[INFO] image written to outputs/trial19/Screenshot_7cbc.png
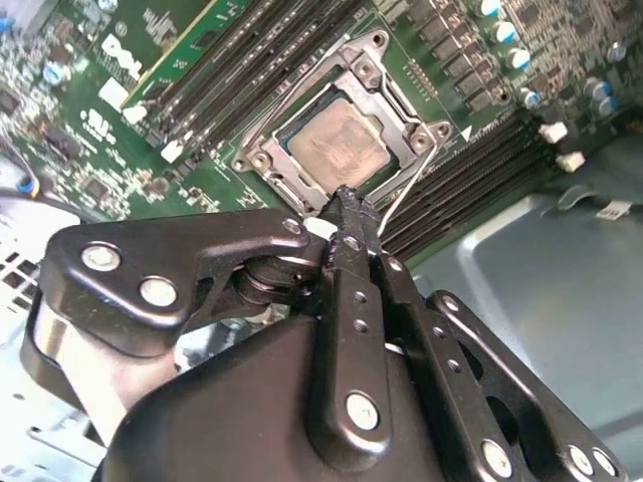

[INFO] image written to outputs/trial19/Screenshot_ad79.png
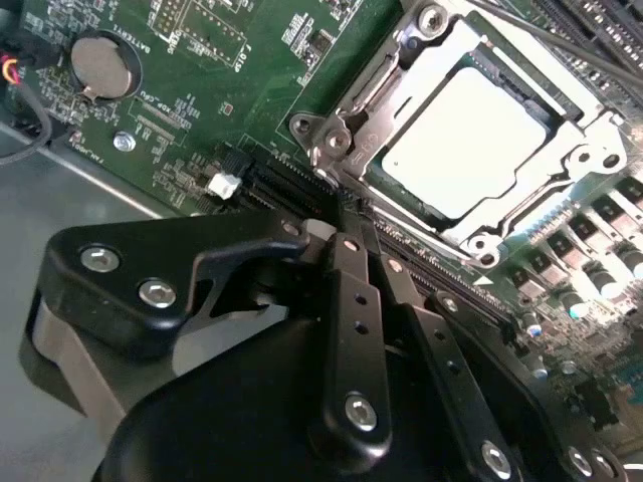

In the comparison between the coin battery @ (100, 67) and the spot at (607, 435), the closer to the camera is the coin battery @ (100, 67).
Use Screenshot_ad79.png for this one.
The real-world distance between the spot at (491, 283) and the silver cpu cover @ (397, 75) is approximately 101 millimeters.
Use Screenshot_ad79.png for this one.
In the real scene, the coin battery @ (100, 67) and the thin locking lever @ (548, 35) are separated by 142 millimeters, point to point.
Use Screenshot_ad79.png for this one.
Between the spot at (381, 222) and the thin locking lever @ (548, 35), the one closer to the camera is the thin locking lever @ (548, 35).
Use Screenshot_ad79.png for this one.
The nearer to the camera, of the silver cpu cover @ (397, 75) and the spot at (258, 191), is the silver cpu cover @ (397, 75).
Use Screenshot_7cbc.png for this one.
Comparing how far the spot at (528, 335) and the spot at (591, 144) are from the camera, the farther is the spot at (591, 144).
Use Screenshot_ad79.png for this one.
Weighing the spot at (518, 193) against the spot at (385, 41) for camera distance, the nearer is the spot at (385, 41).
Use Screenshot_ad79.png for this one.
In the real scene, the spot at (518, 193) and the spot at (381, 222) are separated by 52 millimeters, point to point.
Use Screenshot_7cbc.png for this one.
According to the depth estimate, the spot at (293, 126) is 203 millimeters from the camera.
